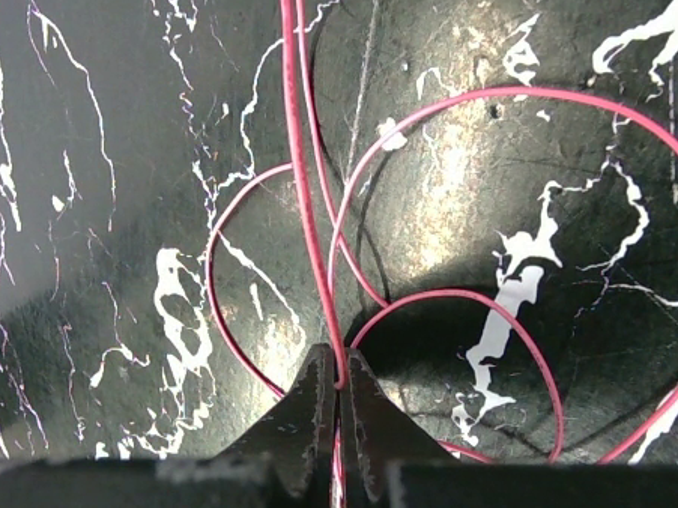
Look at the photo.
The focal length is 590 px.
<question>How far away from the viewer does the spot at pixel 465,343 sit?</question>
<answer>Close to 13 centimetres.</answer>
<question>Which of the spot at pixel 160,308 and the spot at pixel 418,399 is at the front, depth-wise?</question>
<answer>The spot at pixel 418,399 is closer to the camera.</answer>
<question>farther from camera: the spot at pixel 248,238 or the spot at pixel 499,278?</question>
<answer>Farther: the spot at pixel 248,238</answer>
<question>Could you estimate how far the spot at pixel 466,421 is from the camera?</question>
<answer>Approximately 14 centimetres.</answer>
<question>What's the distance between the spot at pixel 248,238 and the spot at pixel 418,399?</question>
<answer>It comes to 6 centimetres.</answer>
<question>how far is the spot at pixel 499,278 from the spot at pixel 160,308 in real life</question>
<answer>It comes to 12 centimetres.</answer>
